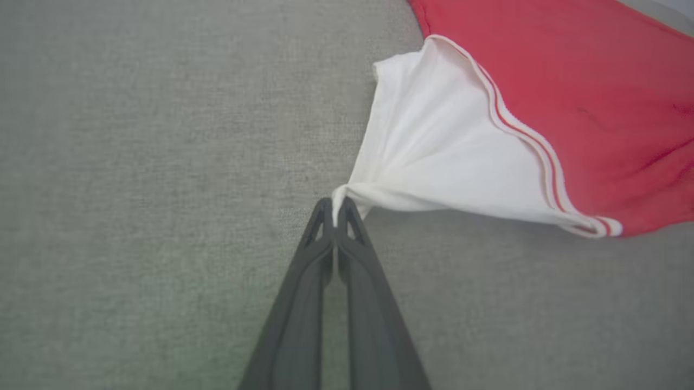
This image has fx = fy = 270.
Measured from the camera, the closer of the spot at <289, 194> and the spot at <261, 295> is the spot at <261, 295>.
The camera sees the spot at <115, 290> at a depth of 11.0 cm.
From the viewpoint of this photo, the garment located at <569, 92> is 19.7 cm away.
